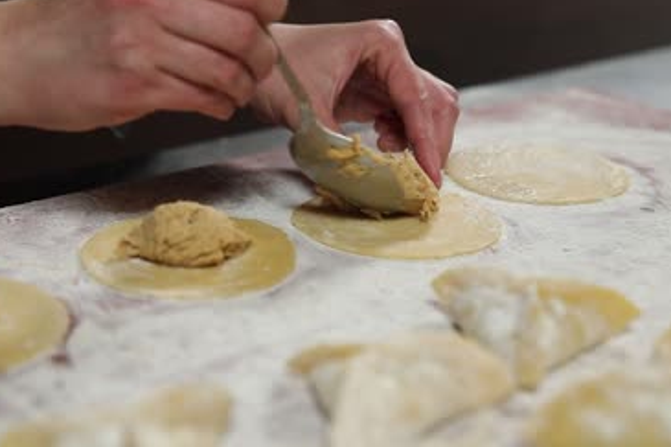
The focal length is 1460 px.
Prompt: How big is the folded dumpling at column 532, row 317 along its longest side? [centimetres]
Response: About 7.2cm

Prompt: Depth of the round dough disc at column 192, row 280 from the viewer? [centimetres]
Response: About 60.7cm

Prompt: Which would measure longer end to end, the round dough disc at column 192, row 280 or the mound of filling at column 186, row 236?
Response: The round dough disc

